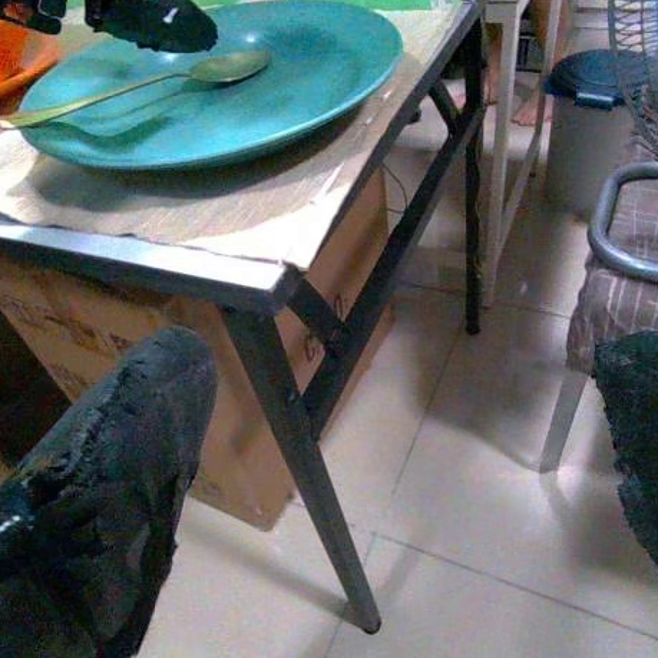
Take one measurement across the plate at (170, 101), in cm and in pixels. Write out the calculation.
Real span ≈ 23.1 cm
Edges: (32, 144), (397, 33)
Span in the image = √((397 - 32)² + (144 - 33)²) = 382 px
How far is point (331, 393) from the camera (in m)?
0.535
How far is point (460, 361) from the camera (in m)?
1.079
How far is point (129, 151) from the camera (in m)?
0.358
